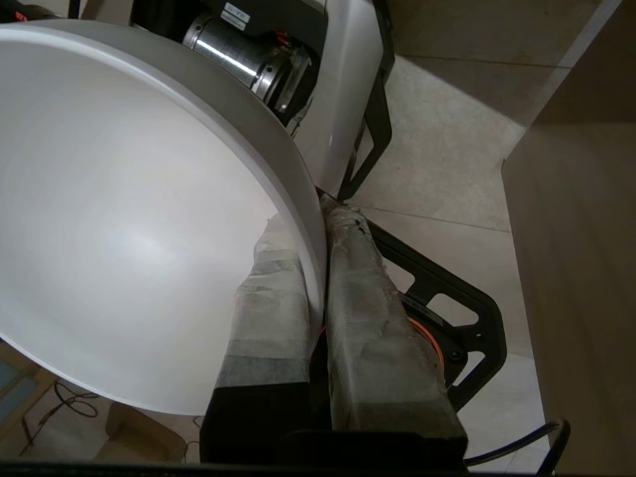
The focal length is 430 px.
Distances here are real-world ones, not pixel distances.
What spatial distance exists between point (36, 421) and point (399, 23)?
241.1 centimetres

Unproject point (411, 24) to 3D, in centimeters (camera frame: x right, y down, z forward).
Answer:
(17.0, -39.3, 80.5)

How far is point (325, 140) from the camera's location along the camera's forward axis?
27.15 inches

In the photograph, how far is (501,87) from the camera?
82.5cm

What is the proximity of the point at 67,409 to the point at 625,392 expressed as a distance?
7.148ft

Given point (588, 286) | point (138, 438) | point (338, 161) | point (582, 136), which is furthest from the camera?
point (138, 438)

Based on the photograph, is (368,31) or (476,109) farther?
(476,109)

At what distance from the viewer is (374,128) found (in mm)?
705

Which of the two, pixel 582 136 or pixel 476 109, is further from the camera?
pixel 476 109

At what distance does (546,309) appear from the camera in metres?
0.456

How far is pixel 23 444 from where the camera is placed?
6.737ft

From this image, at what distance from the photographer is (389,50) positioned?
0.656 meters

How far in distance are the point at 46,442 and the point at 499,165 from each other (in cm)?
247.9

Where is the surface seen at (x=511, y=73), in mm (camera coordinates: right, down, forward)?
(348, -299, 810)

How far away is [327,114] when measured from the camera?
674 mm

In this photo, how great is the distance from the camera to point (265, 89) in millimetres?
720

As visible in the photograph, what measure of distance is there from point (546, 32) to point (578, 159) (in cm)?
33.5

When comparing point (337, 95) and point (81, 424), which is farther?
point (81, 424)

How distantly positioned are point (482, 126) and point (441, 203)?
0.184 metres

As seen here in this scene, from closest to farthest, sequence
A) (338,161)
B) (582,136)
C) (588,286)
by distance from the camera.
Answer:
(588,286), (582,136), (338,161)

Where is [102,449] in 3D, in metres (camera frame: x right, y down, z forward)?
(-0.955, 0.936, 1.800)

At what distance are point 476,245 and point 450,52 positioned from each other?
42.3 centimetres

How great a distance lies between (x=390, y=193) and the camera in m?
0.992
